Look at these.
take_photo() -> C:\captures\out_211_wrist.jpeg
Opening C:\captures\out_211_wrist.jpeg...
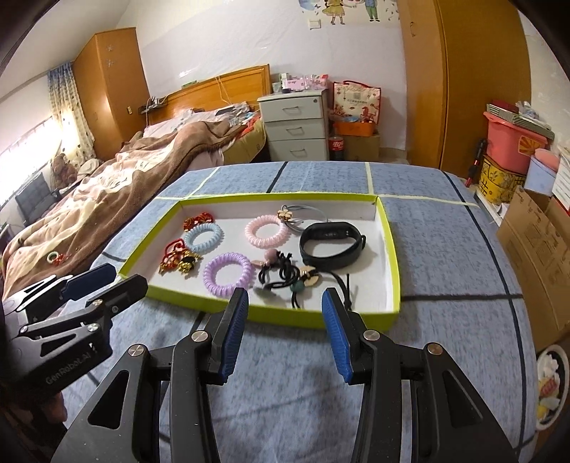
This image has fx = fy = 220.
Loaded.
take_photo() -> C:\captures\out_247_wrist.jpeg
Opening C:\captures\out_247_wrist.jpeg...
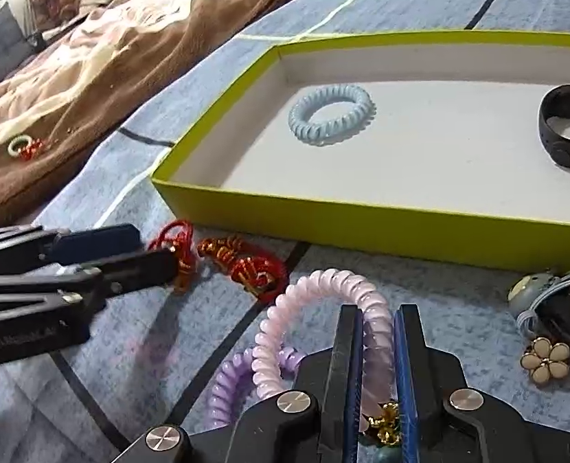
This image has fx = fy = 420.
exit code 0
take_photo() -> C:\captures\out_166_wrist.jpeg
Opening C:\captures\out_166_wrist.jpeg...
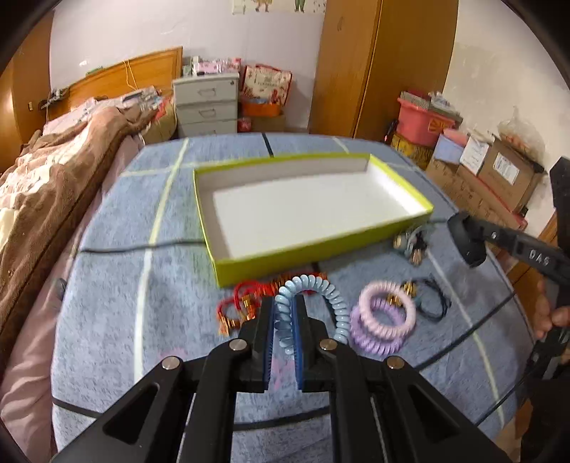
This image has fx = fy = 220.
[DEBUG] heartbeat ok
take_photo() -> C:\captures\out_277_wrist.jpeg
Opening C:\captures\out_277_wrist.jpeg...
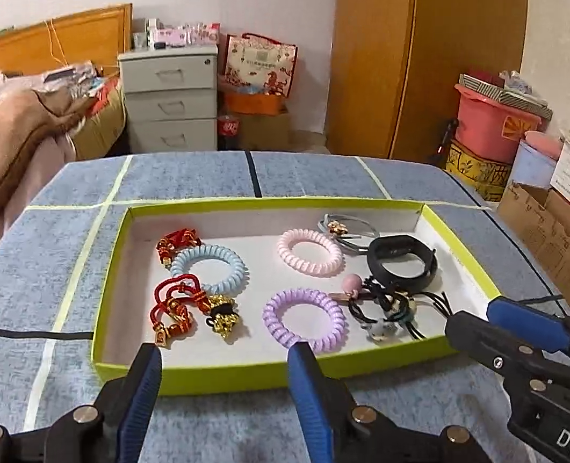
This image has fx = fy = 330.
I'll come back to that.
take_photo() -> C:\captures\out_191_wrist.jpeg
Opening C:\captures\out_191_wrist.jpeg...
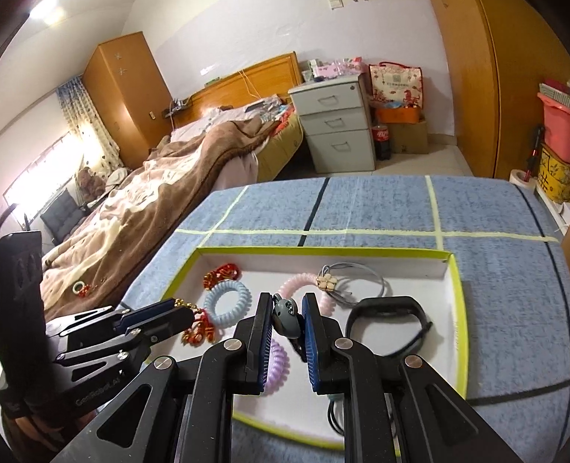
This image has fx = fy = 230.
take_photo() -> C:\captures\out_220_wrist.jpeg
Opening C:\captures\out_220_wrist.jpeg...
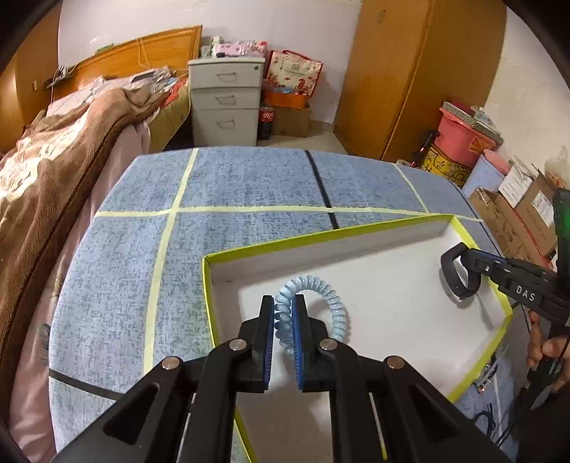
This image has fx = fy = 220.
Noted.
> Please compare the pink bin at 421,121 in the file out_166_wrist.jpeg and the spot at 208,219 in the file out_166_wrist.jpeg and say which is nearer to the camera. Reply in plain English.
It looks like the spot at 208,219 in the file out_166_wrist.jpeg is nearer.
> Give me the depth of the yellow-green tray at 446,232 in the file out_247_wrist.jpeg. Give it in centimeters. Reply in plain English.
Looks like 14.4 centimeters.
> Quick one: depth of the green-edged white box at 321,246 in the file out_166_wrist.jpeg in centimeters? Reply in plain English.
It's about 18.0 centimeters away.
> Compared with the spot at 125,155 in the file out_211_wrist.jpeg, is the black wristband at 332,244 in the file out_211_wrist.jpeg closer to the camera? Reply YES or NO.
YES
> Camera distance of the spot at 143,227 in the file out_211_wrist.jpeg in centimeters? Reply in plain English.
31.9 centimeters or so.
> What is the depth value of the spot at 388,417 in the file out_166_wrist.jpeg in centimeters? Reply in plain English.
The depth is 4.5 centimeters.
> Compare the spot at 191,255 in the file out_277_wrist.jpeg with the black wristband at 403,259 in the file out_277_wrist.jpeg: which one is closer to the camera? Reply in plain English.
That's the spot at 191,255 in the file out_277_wrist.jpeg.
